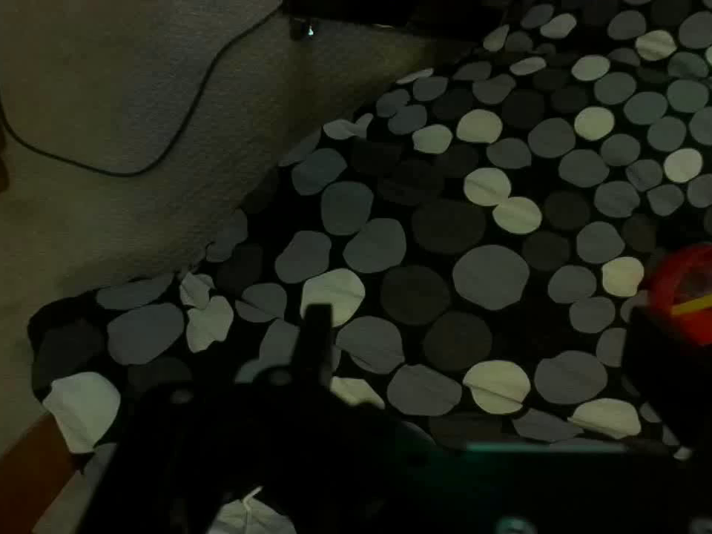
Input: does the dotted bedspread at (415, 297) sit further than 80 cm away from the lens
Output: no
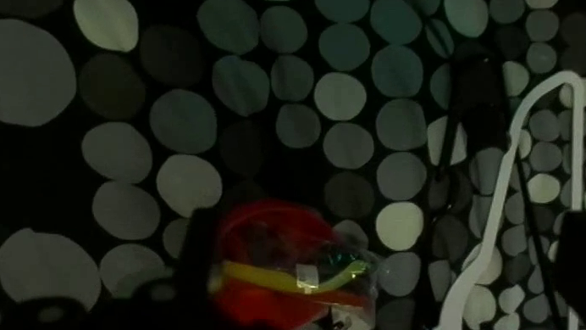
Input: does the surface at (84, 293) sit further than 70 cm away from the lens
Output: no
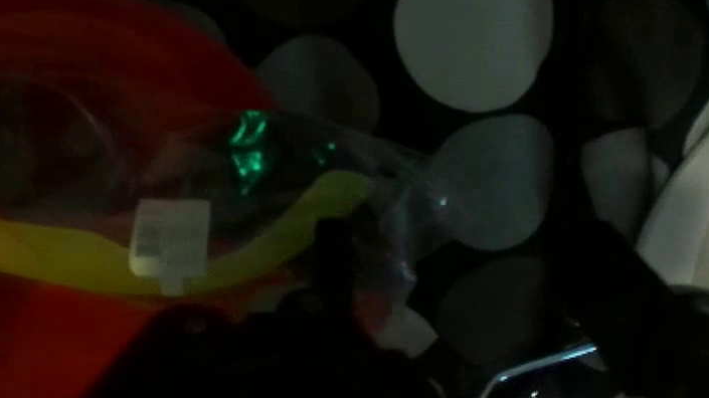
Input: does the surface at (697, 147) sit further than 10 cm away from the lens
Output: yes
